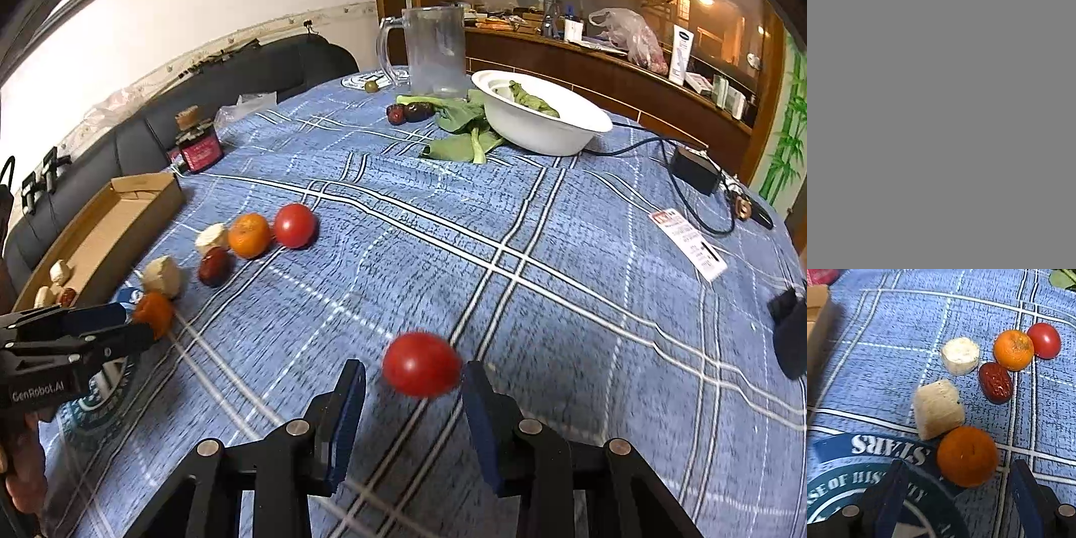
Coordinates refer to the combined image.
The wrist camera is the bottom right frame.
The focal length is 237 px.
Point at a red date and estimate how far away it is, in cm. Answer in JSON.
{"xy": [996, 383], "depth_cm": 15.8}
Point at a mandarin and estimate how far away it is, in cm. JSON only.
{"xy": [967, 455], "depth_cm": 12.0}
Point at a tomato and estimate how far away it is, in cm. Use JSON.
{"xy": [1044, 341], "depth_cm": 18.2}
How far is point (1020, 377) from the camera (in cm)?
18.3
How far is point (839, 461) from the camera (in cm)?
13.2
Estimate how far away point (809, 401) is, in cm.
15.2
